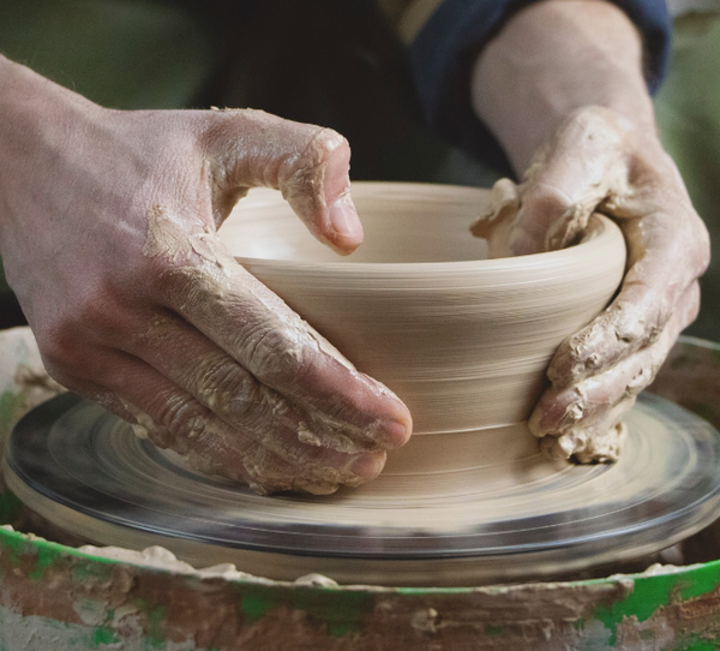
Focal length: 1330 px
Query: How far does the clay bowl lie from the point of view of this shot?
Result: 57.4 cm
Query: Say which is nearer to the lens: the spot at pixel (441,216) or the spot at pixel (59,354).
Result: The spot at pixel (59,354)
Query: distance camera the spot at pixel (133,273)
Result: 57.7 cm
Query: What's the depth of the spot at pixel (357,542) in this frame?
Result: 56.6 cm
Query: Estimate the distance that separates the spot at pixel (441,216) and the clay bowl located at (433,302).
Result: 23.5 cm
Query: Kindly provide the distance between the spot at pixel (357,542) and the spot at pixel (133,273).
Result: 15.0 cm
